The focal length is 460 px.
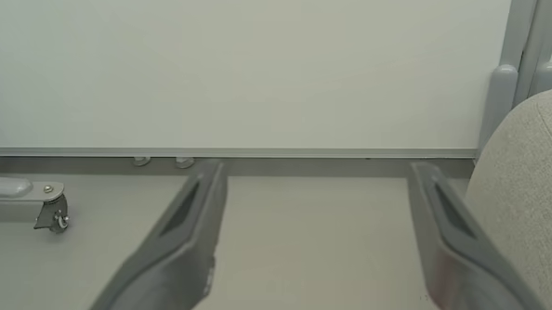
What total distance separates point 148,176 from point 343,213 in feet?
1.309

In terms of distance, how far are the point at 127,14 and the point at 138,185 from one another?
33.8cm

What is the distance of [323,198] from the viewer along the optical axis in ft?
2.700

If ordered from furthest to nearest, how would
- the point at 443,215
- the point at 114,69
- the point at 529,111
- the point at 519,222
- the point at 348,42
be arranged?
the point at 114,69 > the point at 348,42 > the point at 529,111 > the point at 519,222 > the point at 443,215

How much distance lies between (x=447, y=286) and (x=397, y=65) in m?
0.666

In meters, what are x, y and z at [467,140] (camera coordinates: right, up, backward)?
(0.332, 0.025, -0.772)

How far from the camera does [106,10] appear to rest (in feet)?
2.348

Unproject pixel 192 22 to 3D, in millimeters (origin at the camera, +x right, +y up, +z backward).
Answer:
(-129, 207, -710)

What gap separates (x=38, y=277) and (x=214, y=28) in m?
0.482

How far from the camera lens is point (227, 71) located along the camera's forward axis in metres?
0.752

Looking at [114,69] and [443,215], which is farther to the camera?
[114,69]

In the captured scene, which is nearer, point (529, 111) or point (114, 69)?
point (529, 111)

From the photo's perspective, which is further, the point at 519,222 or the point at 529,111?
the point at 529,111

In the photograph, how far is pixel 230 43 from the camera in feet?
2.368

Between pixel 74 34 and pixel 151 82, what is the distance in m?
0.141

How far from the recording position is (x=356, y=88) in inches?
29.16

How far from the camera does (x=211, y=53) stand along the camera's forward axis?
737mm

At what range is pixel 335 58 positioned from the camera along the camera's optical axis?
71.4 cm

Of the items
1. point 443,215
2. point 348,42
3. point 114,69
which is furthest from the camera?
point 114,69

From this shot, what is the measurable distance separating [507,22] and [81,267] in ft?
2.490

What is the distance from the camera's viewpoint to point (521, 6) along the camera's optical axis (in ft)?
2.079

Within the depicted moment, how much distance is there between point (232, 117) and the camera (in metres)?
0.804

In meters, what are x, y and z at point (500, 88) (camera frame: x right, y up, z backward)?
(0.352, 0.104, -0.692)
